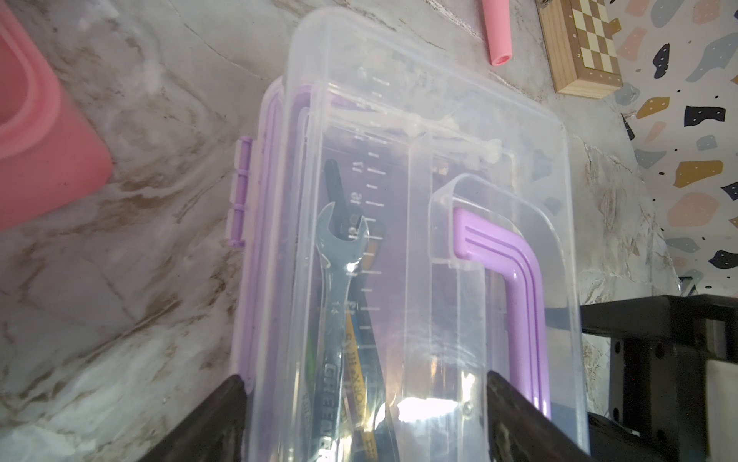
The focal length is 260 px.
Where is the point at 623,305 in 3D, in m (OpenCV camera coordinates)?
(0.150, 0.035, 0.149)

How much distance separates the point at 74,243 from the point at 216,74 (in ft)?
0.428

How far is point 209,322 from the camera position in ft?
0.541

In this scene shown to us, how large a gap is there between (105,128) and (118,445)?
0.556 feet

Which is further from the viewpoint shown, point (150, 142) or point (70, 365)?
point (150, 142)

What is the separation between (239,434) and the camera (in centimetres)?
8.9

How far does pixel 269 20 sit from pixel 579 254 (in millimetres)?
425

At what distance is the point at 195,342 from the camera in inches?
6.32

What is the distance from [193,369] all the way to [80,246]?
9.0 centimetres

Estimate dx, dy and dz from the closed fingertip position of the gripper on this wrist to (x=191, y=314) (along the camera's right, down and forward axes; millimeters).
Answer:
(-108, -7, 66)

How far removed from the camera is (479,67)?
30.0 cm

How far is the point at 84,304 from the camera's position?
0.467ft

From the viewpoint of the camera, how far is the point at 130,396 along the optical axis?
0.478 feet

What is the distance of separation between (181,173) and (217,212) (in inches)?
1.23

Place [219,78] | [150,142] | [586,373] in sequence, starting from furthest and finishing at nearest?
[586,373]
[219,78]
[150,142]

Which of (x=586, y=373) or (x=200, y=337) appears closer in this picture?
(x=200, y=337)

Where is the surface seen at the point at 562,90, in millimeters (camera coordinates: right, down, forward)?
(275, -196, 361)

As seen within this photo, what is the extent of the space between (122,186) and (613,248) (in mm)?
563

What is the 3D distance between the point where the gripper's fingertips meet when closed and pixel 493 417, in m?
0.043

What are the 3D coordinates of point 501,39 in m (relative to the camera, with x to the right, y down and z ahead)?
(0.156, -0.215, 0.295)

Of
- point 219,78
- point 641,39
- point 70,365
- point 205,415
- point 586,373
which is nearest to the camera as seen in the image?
point 205,415

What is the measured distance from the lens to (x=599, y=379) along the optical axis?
33.2 centimetres

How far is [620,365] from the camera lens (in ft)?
0.483

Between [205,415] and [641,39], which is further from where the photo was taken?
[641,39]

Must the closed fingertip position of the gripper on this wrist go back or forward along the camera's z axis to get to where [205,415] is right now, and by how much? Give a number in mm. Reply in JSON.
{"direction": "back", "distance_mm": 21}

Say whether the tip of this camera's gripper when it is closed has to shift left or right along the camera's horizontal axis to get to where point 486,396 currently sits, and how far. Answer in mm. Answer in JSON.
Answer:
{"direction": "right", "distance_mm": 42}

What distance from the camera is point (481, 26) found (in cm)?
31.0
